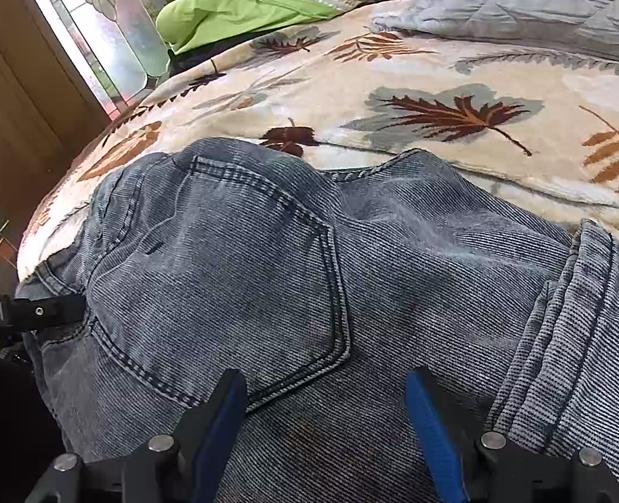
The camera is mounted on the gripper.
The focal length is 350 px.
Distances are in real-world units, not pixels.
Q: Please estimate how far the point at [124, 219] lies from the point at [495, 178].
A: Roughly 0.225 m in a straight line.
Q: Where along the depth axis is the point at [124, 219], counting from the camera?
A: Around 0.198 m.
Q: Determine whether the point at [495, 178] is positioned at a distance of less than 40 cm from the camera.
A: Yes
